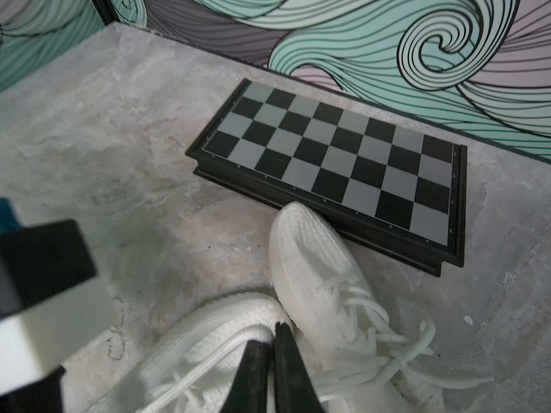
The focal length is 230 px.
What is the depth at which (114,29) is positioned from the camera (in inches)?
20.79

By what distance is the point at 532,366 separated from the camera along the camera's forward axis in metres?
0.227

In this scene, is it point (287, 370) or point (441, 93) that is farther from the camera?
point (441, 93)

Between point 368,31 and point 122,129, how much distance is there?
420mm

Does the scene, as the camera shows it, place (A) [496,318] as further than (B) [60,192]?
No

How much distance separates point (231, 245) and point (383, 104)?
358 mm

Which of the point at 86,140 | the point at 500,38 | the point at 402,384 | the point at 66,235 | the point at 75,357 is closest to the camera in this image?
the point at 66,235

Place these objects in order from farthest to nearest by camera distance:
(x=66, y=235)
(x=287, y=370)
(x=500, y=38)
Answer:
(x=500, y=38) → (x=66, y=235) → (x=287, y=370)

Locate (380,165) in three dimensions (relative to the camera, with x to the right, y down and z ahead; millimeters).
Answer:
(125, -47, 285)

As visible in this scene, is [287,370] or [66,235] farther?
[66,235]

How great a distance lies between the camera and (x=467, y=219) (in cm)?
29.1

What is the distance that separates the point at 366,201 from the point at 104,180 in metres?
0.357

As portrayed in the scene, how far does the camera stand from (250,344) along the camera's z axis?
0.080 metres

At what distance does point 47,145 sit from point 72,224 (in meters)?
0.397

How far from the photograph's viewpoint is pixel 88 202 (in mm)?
309

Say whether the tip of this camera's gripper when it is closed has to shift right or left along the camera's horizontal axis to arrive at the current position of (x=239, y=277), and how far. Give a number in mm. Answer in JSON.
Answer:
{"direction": "left", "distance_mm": 37}

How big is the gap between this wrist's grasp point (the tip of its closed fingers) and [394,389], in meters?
0.115

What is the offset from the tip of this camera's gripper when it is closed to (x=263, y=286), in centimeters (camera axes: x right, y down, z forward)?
(-1.0, 3.3, 16.1)

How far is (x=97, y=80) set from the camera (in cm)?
43.7

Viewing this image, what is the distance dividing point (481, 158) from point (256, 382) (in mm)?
417

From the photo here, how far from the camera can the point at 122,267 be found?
10.48 inches

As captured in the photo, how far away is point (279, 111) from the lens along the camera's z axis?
32.3 cm

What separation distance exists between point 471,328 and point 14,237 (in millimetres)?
343

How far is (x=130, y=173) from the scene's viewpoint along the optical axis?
33.2 cm

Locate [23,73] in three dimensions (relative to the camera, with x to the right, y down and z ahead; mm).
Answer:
(-547, -268, 476)

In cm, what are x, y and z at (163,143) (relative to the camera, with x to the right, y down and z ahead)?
(-17.8, -9.3, 35.8)

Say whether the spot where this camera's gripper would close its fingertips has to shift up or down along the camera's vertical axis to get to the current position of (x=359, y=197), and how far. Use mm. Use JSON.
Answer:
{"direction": "up", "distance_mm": 59}
